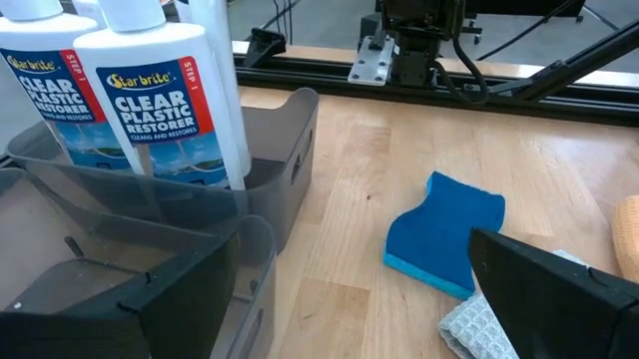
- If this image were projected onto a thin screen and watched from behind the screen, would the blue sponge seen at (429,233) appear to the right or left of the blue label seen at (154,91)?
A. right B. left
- B.
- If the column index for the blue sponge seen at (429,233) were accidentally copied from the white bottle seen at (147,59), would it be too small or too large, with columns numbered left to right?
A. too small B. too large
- A.
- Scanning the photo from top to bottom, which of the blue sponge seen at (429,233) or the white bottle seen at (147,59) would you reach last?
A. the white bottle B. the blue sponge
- B.
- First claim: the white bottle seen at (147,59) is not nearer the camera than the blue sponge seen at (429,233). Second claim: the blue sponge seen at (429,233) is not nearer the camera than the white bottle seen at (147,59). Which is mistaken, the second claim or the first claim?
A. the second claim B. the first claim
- B.
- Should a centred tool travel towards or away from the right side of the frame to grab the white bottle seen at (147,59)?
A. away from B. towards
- A.
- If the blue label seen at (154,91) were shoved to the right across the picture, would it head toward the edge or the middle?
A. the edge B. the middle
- B.
